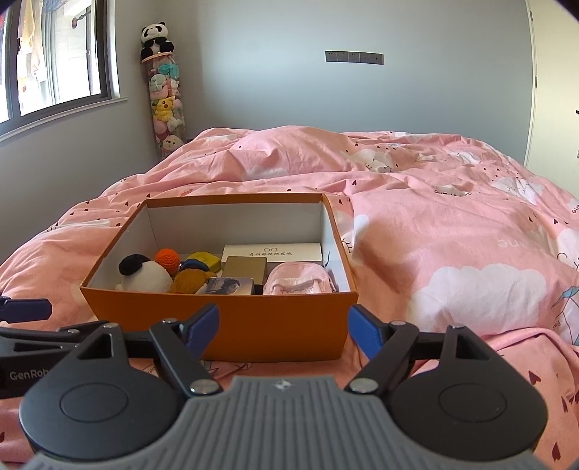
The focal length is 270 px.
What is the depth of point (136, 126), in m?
1.61
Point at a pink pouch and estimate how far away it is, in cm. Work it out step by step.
Pixel: (288, 278)
Endpoints: (268, 278), (329, 277)
Apparent size = √((329 - 268)² + (278 - 277)²) = 61 px
True size ≈ 7.7 cm
Depth = focal length · true size / apparent size = 270 · 7.7 / 61 = 34.1 cm
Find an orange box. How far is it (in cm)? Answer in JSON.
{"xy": [260, 328], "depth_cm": 26.6}
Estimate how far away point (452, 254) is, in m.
0.29
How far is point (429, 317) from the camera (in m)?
0.25
